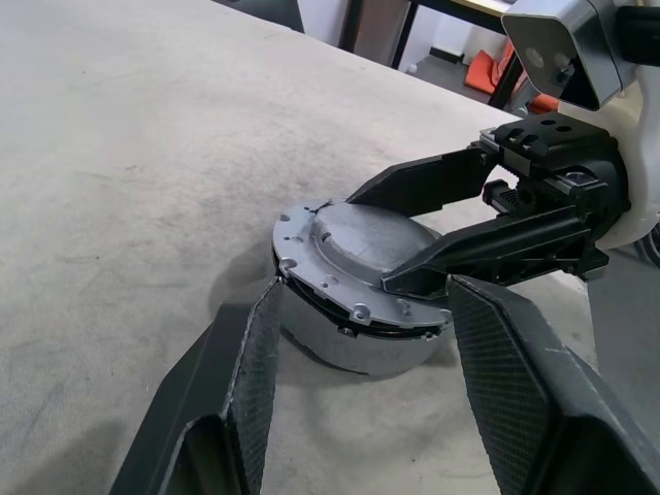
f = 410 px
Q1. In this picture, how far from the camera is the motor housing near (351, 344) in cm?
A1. 14.6

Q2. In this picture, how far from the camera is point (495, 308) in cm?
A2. 8.0

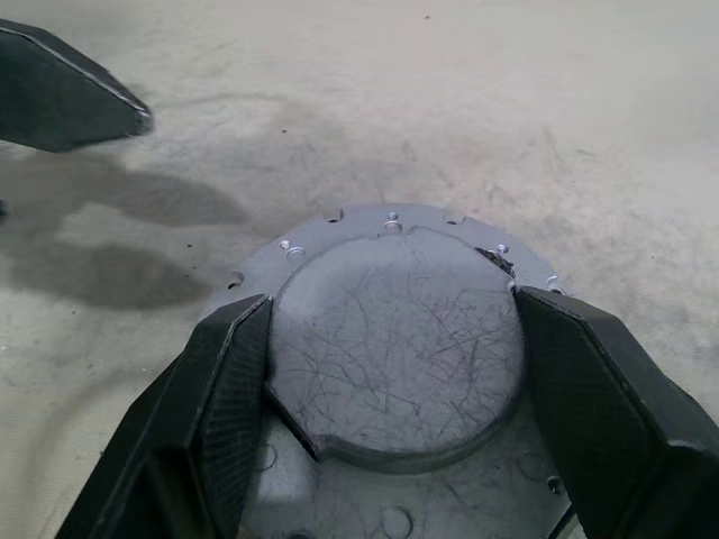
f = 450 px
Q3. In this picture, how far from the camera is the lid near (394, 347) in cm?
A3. 9.2

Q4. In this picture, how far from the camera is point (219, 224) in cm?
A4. 16.7

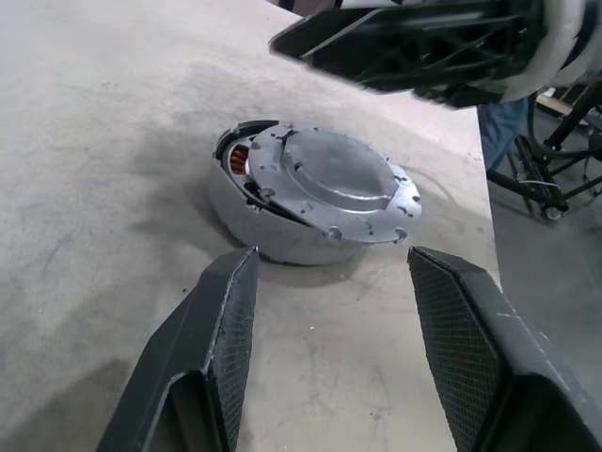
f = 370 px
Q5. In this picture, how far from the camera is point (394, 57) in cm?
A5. 11.8

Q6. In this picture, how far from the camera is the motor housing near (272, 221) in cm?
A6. 15.0

